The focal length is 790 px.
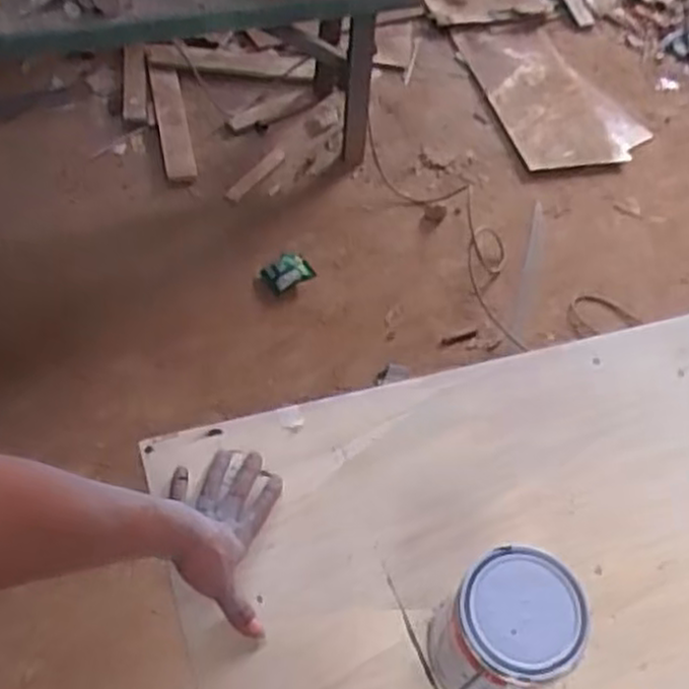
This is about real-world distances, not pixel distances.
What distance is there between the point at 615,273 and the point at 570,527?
138.7 cm

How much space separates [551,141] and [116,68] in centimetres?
131.0

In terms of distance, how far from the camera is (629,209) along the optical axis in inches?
88.34

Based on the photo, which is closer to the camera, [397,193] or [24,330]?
[24,330]

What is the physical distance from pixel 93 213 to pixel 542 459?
165.8cm

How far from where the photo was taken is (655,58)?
2635 mm

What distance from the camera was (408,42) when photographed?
2.63m

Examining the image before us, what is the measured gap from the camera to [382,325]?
1905mm

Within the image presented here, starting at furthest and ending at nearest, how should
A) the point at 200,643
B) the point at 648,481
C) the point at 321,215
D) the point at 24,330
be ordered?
the point at 321,215, the point at 24,330, the point at 648,481, the point at 200,643

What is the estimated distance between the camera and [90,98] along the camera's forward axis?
2.22m

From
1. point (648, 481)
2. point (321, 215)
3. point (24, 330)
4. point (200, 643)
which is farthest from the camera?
point (321, 215)

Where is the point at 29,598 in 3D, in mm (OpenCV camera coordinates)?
(-593, 478, 1479)

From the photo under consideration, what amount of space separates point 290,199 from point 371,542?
148.7cm

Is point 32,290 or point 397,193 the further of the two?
point 397,193

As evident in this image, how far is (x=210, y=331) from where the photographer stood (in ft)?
6.23

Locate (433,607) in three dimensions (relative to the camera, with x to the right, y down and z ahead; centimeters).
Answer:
(8.3, 24.5, 73.7)

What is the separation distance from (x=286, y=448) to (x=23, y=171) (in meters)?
1.64

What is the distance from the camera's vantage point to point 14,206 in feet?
7.04

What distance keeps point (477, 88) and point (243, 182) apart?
33.11 inches

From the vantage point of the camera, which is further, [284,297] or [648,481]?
[284,297]

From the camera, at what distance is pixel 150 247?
6.556 feet

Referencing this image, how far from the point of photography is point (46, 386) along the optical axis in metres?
1.87

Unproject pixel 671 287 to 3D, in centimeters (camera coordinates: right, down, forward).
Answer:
(85.4, -14.8, 208.1)
